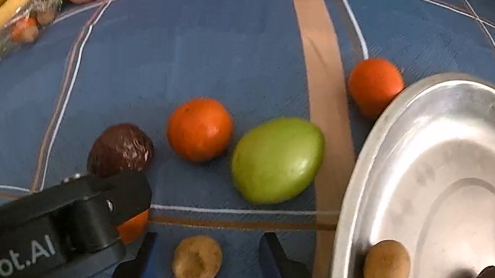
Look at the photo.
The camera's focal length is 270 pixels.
How far should the jaws open to grab the green fruit at (x=275, y=161)?
Options: 4.3 cm | 6.8 cm
4.3 cm
So how far is the wrinkled dried date at (x=123, y=146) from the small brown round fruit at (x=388, y=263)?
Options: 8.7 cm | 14.6 cm | 24.6 cm | 41.5 cm
14.6 cm
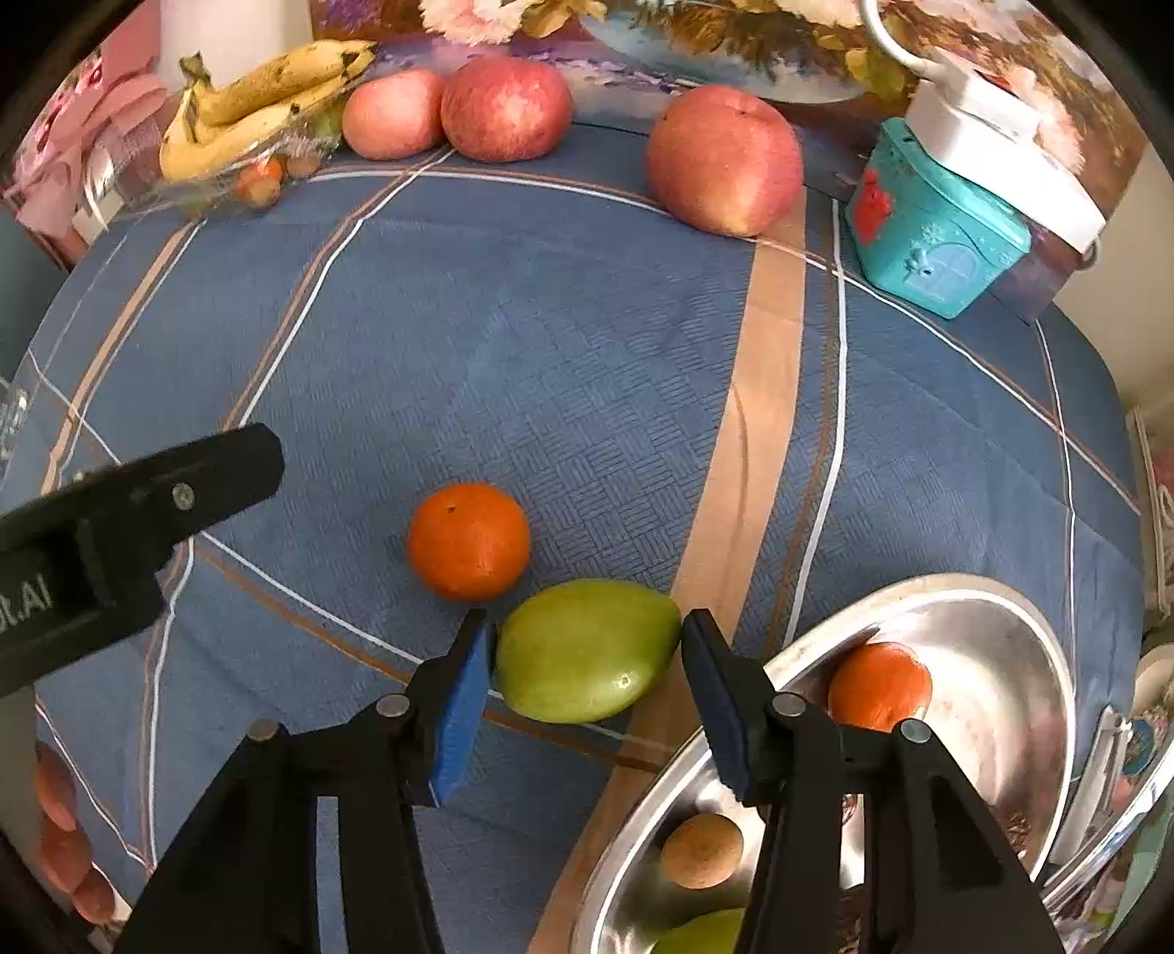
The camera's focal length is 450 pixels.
So how far is the steel bowl at (x=939, y=617) from the green fruit at (x=585, y=647)?
Options: 44.1 cm | 23.1 cm | 12.1 cm | 84.1 cm
12.1 cm
